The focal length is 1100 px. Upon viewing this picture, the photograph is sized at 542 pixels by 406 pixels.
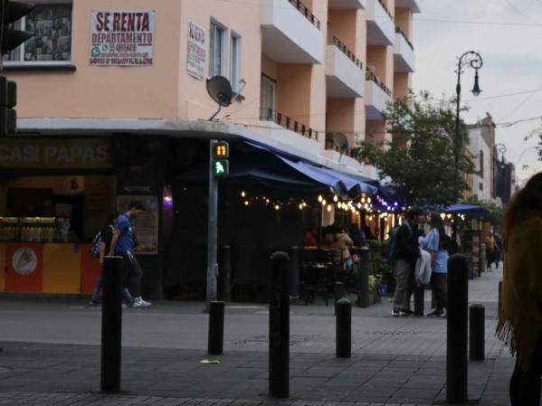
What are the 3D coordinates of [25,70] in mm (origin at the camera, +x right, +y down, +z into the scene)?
(-4599, -2496, 20755)

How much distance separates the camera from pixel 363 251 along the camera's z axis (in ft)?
62.0

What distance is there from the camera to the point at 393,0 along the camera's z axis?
4416 centimetres

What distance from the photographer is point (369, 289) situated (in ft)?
67.9

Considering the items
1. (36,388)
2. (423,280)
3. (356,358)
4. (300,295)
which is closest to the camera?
(36,388)

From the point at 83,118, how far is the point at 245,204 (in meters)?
4.37

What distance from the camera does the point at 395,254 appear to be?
685 inches

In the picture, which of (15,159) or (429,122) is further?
(429,122)

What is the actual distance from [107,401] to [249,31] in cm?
1702

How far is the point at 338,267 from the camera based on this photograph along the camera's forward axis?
830 inches

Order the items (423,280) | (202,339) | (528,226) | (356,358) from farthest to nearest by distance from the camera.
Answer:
1. (423,280)
2. (202,339)
3. (356,358)
4. (528,226)

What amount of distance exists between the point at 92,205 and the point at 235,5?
5236mm

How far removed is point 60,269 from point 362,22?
18294 mm

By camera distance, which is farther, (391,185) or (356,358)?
(391,185)

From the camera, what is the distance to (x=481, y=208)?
37.9m

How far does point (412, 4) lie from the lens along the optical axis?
47468 millimetres

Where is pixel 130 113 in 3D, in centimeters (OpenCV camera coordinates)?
(-261, -167, 2050)

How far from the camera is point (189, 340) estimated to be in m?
13.2

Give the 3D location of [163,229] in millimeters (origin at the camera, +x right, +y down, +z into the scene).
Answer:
(-2080, 508, 21286)

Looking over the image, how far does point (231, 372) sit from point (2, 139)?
13.3 metres

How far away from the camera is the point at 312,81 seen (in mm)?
29738

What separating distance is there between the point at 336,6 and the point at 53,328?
22.8 m

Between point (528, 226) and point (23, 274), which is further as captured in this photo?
point (23, 274)
